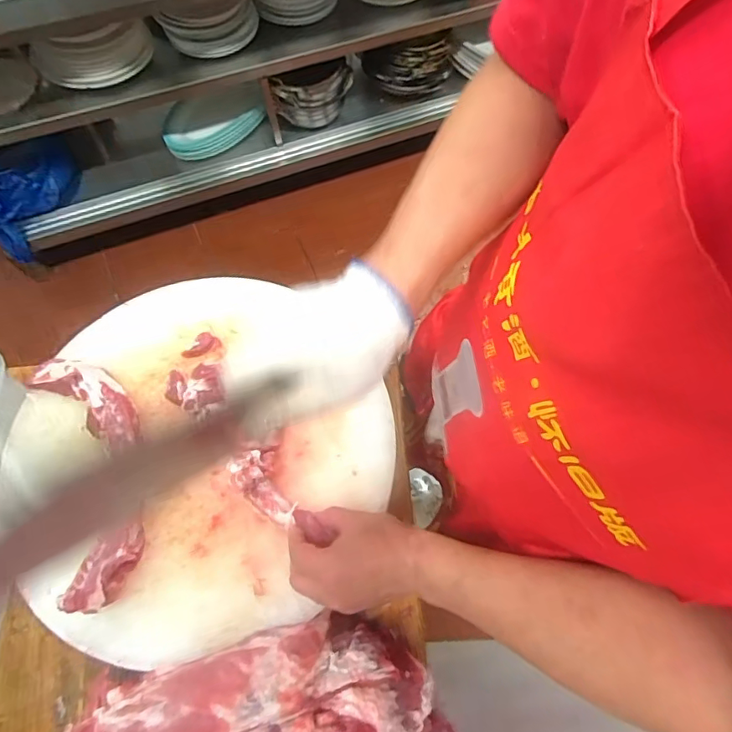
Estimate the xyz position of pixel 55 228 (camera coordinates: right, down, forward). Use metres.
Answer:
(-0.902, -0.406, 1.466)

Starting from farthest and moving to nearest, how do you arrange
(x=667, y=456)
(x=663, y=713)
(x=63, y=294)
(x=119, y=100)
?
(x=63, y=294) > (x=119, y=100) > (x=663, y=713) > (x=667, y=456)

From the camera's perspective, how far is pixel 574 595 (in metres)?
0.351

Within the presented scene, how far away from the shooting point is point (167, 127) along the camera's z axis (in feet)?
4.851

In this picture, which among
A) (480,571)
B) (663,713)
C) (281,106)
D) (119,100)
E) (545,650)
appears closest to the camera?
(663,713)

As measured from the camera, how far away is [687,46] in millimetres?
181

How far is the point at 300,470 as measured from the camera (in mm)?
539

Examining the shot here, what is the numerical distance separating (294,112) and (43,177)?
72.4cm

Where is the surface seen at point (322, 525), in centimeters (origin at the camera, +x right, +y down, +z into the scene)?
(-4.1, 15.3, 48.4)

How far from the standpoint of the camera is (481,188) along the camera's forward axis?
0.347 m

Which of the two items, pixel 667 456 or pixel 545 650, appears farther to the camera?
pixel 545 650

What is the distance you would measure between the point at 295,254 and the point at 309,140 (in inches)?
14.58

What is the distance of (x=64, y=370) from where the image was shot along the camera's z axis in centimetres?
56.4

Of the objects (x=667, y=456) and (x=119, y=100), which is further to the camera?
(x=119, y=100)

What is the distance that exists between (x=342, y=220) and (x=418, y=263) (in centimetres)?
144.5

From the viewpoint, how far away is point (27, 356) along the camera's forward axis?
152.2 cm

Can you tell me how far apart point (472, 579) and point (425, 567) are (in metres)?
0.042

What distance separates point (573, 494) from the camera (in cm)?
30.4

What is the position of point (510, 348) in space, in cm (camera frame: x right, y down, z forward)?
(9.4, -1.2, 31.4)

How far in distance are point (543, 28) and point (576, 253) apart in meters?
0.161

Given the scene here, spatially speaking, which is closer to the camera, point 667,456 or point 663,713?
point 667,456

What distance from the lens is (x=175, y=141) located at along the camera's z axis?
145.6 cm

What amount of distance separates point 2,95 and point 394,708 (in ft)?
5.246
